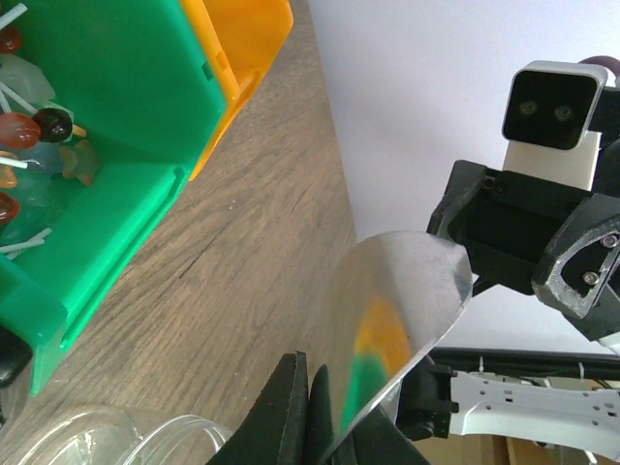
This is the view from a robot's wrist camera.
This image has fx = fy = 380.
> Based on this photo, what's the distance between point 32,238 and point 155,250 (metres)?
0.080
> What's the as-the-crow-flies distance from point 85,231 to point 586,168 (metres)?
0.261
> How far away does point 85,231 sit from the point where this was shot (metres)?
0.157
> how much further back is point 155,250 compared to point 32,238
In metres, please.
0.077
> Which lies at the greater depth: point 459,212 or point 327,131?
point 327,131
